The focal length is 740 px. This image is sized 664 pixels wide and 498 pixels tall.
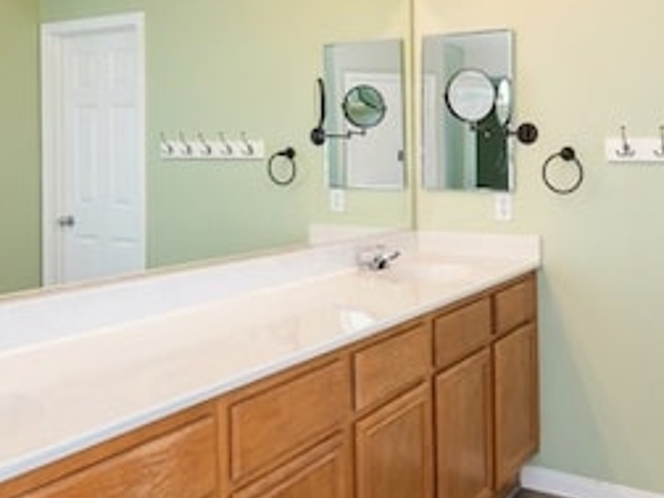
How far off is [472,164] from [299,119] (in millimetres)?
792

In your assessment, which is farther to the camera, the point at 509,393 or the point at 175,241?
the point at 509,393

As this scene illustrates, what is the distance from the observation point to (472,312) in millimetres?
2410

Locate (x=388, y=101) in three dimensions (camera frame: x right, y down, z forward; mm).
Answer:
(232, -598, 2914)

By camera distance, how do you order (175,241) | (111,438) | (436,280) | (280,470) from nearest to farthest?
(111,438) → (280,470) → (175,241) → (436,280)

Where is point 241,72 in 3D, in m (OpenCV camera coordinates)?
(-0.28, -0.56, 2.31)

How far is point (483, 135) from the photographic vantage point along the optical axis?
9.45 ft

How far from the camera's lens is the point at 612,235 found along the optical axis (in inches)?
105

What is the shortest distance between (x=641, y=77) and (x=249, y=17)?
1404mm

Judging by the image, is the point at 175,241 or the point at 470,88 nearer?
the point at 175,241

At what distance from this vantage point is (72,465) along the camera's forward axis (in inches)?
48.3

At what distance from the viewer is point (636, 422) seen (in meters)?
2.74

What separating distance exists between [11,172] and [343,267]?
1.31m

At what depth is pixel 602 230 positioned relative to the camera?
2.69 metres

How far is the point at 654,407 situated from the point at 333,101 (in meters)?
1.59

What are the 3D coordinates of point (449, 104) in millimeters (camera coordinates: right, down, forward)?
(484, -597, 2954)

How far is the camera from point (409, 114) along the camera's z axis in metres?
3.01

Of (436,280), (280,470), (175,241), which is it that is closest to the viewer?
(280,470)

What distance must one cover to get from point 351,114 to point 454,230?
67 centimetres

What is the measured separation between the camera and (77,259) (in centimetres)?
186

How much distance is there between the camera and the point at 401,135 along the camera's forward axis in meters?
2.98

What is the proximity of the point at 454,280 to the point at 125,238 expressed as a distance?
3.72ft

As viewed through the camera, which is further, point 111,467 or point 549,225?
point 549,225
